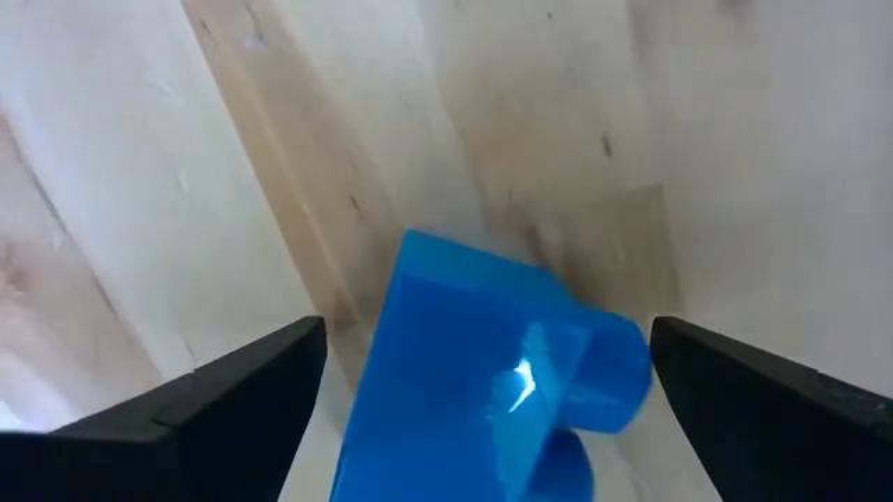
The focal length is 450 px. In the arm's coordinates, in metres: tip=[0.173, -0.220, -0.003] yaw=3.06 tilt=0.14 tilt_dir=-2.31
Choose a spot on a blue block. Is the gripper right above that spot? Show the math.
Blue block: at (507, 367)
Spot straight below the gripper: (492, 333)
Error right in the picture ≈ -0.001 m
Error up in the picture ≈ 0.002 m
Picture right, in the arm's axes = (cos(yaw), sin(yaw)) = (cos(3.06), sin(3.06)) = (-0.997, 0.082)
Picture up, in the arm's axes = (-sin(yaw), cos(yaw)) = (-0.082, -0.997)
Move = error right * picture right + error up * picture up = -0.001 * (-0.997, 0.082) + 0.002 * (-0.082, -0.997) = (0.001, -0.002) m
Target = tip + move = (0.173, -0.220) + (0.001, -0.002) = (0.174, -0.222) m
Length of the move = sqrt(0.001^2 + (-0.002)^2) = 0.002 m
Lined up (within 0.02 m)? 0.002 < 0.02, so yes
